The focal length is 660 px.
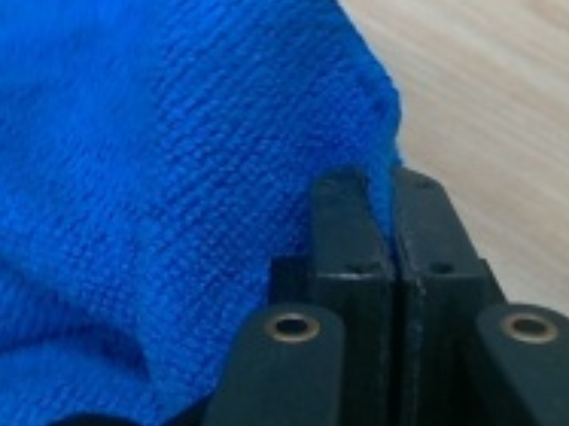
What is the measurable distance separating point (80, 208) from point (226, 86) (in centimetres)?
3.3

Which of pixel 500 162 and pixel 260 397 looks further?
pixel 500 162

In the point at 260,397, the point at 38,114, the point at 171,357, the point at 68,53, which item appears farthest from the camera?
the point at 68,53

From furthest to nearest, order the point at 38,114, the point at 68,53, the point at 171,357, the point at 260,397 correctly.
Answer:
the point at 68,53
the point at 38,114
the point at 171,357
the point at 260,397

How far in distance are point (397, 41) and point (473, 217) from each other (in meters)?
0.054

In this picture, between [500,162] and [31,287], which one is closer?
[31,287]

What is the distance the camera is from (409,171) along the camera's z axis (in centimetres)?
11.0

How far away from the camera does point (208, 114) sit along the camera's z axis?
0.098m

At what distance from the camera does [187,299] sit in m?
0.097

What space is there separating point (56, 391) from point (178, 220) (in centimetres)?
3.3

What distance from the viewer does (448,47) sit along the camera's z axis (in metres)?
0.167

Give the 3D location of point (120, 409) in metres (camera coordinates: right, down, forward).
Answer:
(-0.024, 0.029, 0.101)

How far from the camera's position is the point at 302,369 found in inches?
2.51

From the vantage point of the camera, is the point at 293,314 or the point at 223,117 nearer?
the point at 293,314

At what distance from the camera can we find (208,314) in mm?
98

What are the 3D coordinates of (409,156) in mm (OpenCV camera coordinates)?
(29, -13, 151)

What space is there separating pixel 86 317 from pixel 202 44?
0.168 feet

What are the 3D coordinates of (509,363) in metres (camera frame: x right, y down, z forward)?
(0.022, 0.014, 0.063)

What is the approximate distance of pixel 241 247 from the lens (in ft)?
0.326

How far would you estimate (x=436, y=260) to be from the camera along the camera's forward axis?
3.12 inches

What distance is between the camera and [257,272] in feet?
0.327

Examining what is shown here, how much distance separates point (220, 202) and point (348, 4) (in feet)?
0.322

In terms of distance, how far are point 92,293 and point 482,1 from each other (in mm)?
130
